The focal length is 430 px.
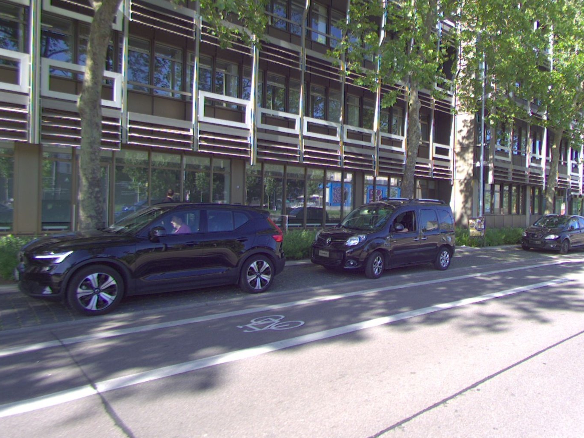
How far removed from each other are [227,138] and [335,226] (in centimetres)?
794

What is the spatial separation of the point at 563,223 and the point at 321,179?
36.4 feet

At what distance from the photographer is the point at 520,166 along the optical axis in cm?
2667

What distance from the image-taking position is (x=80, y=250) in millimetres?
6382

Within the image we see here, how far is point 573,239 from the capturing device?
16.6m

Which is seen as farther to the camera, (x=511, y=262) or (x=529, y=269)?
(x=511, y=262)

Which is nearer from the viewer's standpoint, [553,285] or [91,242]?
[91,242]

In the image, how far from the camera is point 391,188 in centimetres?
3062

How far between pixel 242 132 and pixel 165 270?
37.0 ft

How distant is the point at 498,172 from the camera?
24.8m

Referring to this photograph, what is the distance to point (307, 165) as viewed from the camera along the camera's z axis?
21030mm

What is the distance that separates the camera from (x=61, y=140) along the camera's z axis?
14.2m

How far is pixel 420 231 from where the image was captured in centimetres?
1052

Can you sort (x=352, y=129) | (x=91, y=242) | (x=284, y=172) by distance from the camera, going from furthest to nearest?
(x=352, y=129), (x=284, y=172), (x=91, y=242)

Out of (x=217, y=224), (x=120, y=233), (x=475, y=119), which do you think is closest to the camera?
(x=120, y=233)

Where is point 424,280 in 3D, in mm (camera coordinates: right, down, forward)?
(2990, 1340, 9452)

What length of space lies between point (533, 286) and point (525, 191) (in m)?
24.7

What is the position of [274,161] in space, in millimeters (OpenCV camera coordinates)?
(-788, -2572, 19931)

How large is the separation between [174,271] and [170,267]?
10 cm

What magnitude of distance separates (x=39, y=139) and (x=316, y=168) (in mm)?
12306

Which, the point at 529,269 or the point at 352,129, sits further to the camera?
the point at 352,129

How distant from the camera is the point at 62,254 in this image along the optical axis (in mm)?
6340

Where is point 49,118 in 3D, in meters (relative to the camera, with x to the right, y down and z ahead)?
(-7.81, -3.16, 14.54)
